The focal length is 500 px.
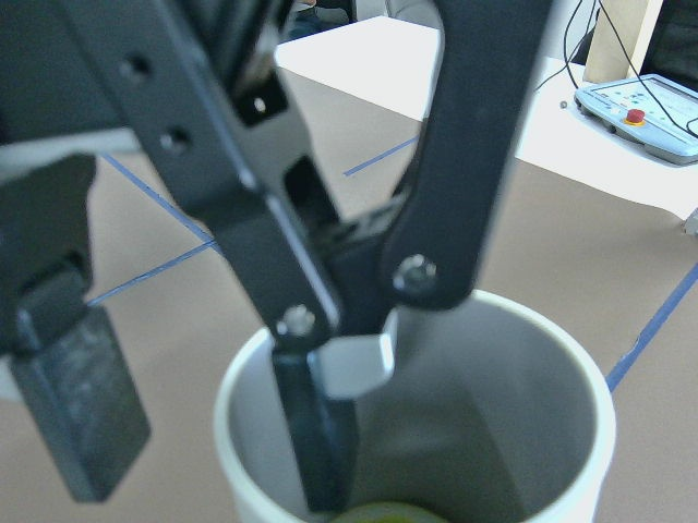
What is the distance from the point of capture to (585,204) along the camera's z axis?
0.603 meters

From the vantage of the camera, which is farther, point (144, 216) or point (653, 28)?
point (653, 28)

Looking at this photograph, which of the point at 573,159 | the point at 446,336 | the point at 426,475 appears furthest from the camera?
the point at 573,159

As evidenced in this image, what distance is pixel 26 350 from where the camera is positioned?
0.101 m

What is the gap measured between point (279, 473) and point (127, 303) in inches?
16.21

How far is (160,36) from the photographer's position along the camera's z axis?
0.245 feet

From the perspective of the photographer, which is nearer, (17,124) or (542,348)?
(17,124)

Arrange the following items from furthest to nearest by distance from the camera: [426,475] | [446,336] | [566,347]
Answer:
[426,475], [446,336], [566,347]

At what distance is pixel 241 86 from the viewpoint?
8.8 centimetres

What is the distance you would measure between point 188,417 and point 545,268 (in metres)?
0.369

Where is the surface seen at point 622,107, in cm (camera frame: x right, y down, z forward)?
(52.0, -29.2, 96.3)

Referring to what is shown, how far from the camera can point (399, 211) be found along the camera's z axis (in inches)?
3.59

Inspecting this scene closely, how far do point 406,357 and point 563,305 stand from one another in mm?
373

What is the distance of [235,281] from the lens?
51.9 cm

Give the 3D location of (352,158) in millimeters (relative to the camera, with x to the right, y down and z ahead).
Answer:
(3, -142, 705)

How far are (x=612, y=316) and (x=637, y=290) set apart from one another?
0.164 feet

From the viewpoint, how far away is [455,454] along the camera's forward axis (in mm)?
166

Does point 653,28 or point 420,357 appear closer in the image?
point 420,357

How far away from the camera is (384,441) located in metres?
0.170

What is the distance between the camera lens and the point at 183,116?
7.9 centimetres

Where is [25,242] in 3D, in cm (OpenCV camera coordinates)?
(-6.5, -0.3, 10.0)

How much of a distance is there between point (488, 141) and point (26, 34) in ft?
0.245
